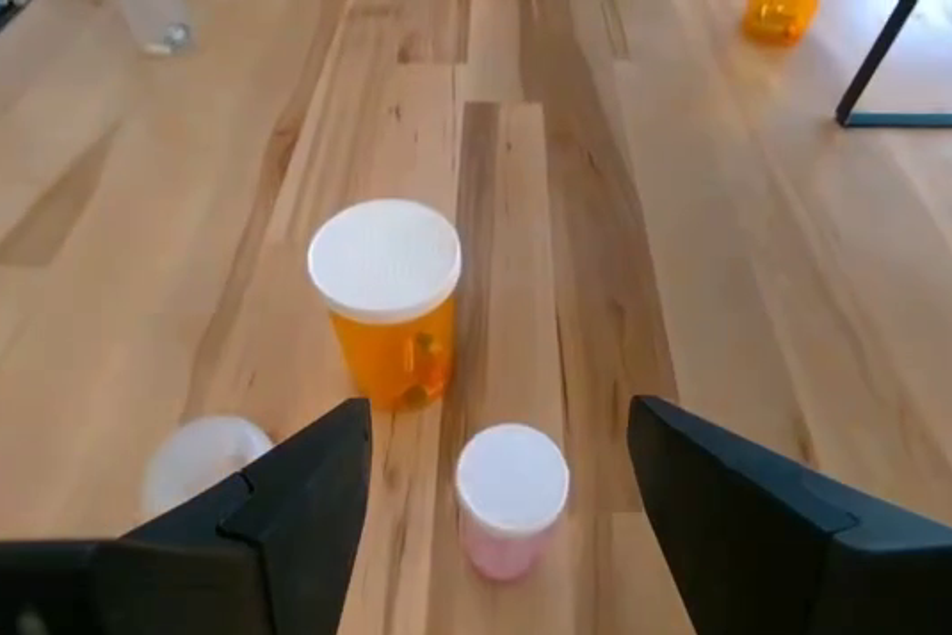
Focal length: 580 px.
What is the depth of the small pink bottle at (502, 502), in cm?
13.4
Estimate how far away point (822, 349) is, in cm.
22.5
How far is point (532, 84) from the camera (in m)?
0.337
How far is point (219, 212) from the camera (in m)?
0.277
